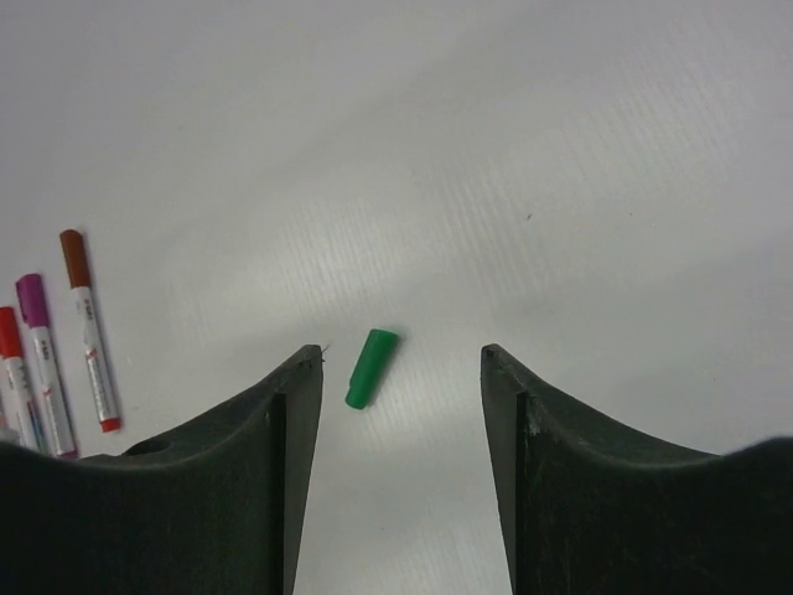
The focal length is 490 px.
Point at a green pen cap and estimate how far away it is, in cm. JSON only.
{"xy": [381, 343], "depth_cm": 23.2}
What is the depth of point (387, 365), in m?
0.238
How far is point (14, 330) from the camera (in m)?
0.366
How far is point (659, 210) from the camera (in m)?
0.191
